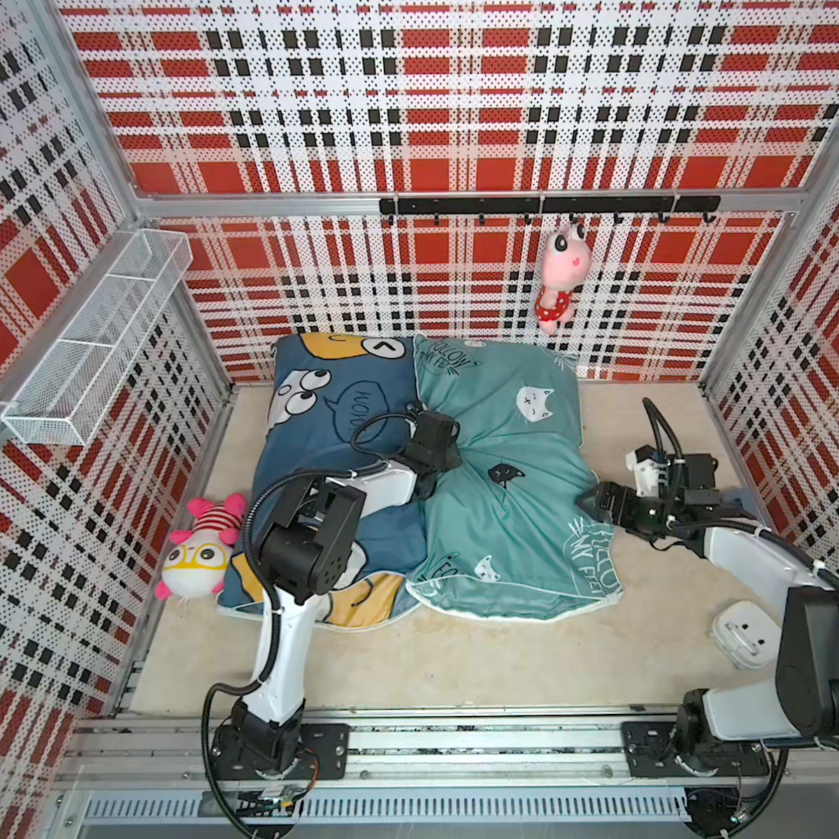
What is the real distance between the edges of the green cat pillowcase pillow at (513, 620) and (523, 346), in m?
0.621
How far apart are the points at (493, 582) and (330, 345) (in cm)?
60.9
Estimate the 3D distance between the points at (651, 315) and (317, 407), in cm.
75.9
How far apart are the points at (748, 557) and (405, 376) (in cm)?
76.3
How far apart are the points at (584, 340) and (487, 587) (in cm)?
63.2
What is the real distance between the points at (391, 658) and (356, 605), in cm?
10.6
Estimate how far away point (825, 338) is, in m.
0.897
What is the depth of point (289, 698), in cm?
64.4
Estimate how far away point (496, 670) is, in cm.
82.9
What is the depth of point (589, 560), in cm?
90.0
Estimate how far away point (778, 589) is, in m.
0.516
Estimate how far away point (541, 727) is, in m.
0.780
